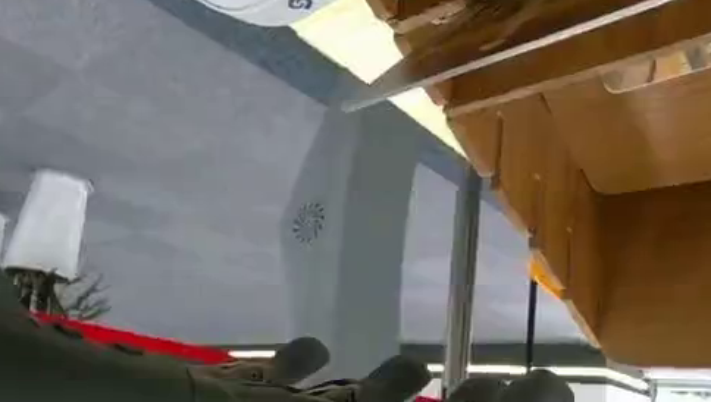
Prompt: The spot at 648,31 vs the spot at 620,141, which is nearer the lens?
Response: The spot at 648,31.

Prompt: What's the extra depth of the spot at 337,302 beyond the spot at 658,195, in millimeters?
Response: 986 millimetres.

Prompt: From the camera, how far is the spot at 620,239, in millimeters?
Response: 217 millimetres.

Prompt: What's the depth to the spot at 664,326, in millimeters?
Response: 196 millimetres.

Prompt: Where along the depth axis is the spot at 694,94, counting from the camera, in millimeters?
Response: 182 millimetres.

